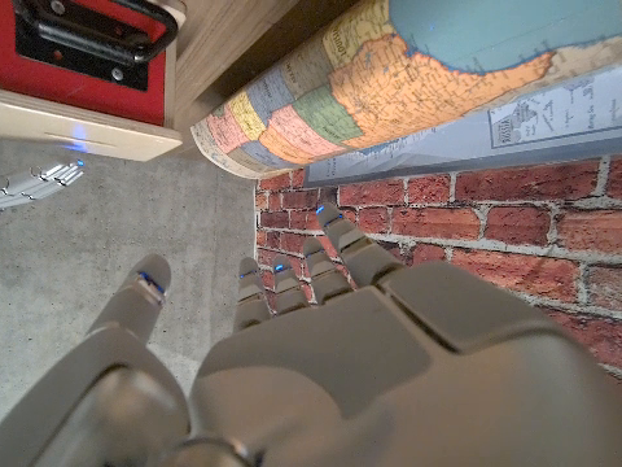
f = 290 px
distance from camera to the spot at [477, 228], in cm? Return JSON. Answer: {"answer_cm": 59.0}
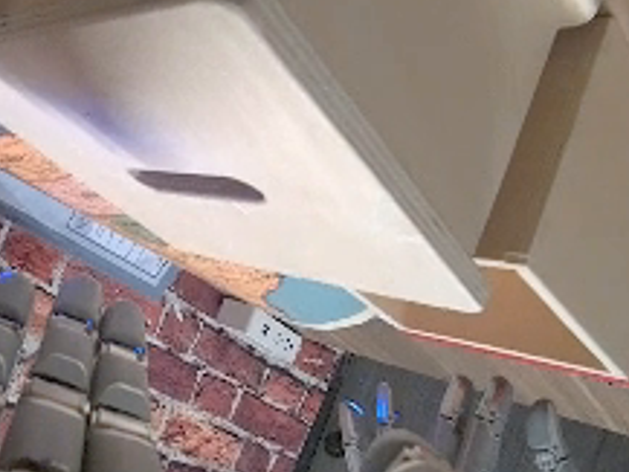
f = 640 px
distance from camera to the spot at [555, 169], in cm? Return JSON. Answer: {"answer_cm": 25.0}
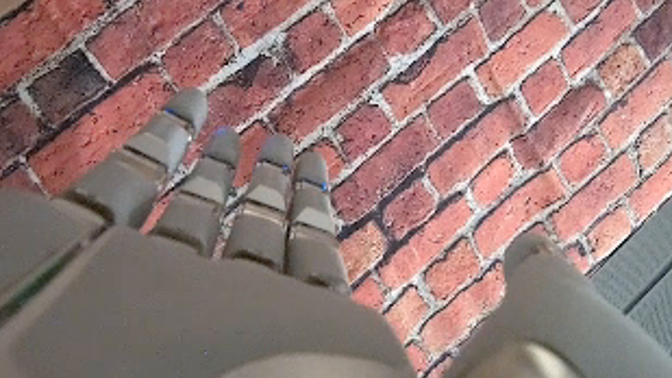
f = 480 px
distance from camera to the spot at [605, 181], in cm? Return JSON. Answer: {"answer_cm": 86.2}
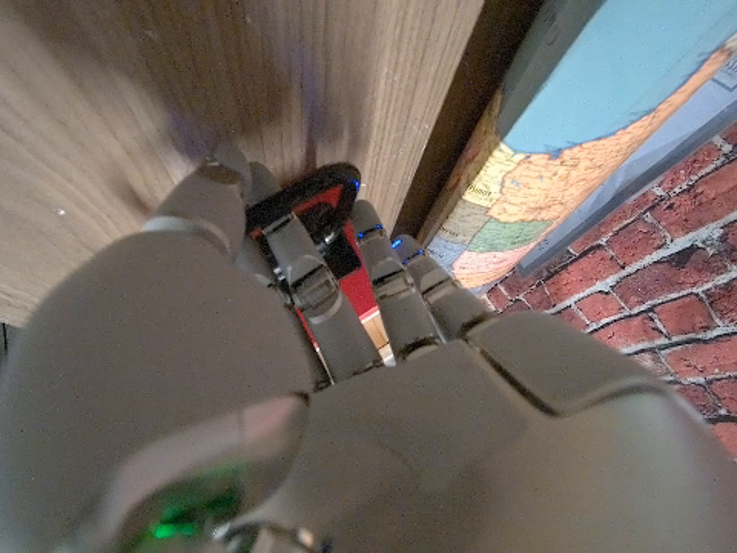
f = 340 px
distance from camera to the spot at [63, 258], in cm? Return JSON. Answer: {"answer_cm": 16.1}
